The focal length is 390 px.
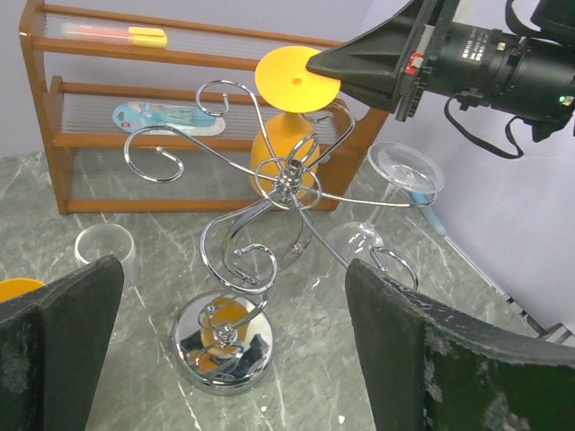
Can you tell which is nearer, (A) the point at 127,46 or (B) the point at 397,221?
(A) the point at 127,46

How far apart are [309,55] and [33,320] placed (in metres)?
0.325

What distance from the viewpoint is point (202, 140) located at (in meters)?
0.569

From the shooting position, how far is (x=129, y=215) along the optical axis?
24.95 inches

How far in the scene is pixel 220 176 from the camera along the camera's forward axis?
0.755 m

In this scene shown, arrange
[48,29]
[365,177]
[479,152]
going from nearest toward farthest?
[48,29]
[479,152]
[365,177]

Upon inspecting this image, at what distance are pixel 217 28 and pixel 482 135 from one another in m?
0.530

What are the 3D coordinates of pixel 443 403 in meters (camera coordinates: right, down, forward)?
(0.030, 0.036, 0.078)

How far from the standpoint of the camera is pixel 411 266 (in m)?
0.744

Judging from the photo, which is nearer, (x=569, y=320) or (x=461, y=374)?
(x=461, y=374)

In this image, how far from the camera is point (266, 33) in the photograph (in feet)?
1.823

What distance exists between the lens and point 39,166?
64.2 centimetres

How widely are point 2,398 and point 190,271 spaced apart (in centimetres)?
53.8

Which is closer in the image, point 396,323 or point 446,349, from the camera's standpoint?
point 446,349

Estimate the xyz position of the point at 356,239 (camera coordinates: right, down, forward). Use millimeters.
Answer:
(68, 24, 401)

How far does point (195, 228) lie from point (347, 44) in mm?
413

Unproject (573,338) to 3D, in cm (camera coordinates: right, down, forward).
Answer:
(50.5, 21.8, 73.3)

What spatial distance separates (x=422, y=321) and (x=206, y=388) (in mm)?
464

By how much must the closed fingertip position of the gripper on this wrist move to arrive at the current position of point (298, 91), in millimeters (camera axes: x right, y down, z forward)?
(30, -126, 190)

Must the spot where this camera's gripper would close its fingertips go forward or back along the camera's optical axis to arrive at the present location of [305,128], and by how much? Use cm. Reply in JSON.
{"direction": "forward", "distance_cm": 23.9}

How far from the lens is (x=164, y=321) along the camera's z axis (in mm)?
534

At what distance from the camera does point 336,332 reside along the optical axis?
605mm

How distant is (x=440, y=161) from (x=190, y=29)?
1.906ft

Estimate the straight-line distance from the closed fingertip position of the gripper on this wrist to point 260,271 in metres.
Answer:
0.496

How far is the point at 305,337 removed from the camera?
1.918 feet

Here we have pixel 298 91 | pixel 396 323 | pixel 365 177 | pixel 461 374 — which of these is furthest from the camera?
pixel 365 177

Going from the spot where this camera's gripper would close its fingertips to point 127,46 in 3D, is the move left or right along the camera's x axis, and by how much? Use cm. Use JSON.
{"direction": "left", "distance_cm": 16.6}
